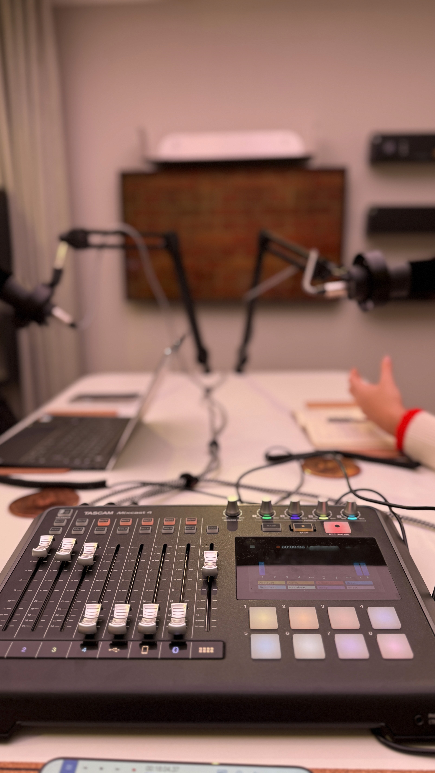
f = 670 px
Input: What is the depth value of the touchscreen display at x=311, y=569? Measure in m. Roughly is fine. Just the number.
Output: 0.58
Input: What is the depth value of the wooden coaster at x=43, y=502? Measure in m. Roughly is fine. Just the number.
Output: 0.78
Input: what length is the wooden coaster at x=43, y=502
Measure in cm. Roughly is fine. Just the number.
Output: 8
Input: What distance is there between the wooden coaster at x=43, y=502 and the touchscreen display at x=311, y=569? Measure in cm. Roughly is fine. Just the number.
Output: 35
